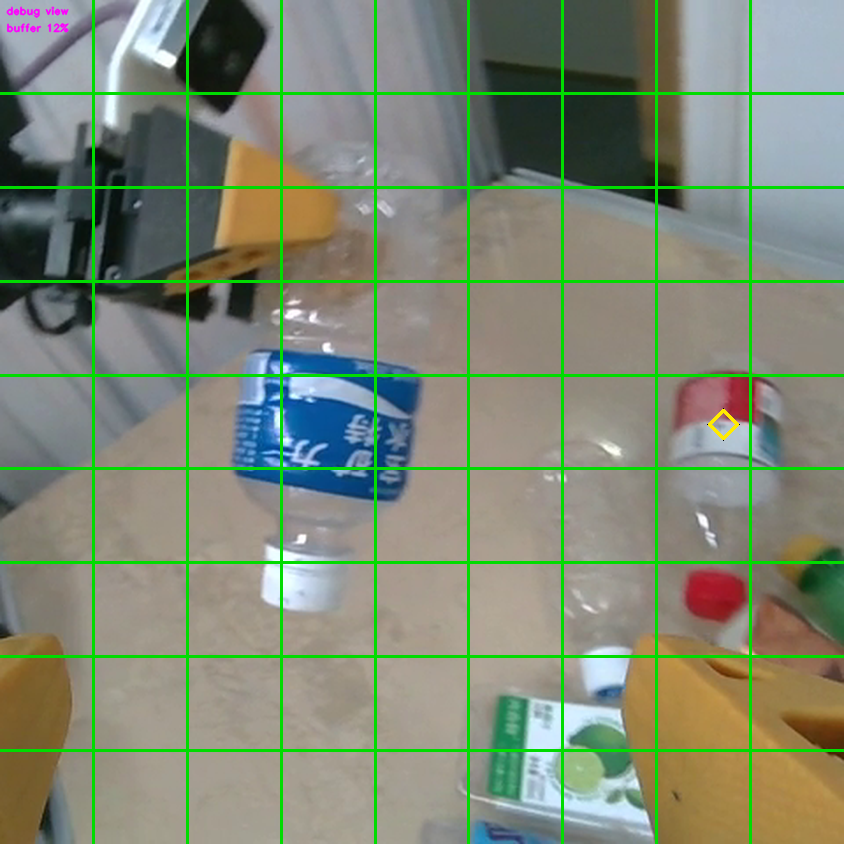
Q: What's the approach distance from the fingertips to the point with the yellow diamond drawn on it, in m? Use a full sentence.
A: Counting only the direction the gripper points, the point with the yellow diamond drawn on it is ahead of the jaw tips by 0.311 meters.
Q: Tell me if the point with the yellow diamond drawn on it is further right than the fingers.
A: yes
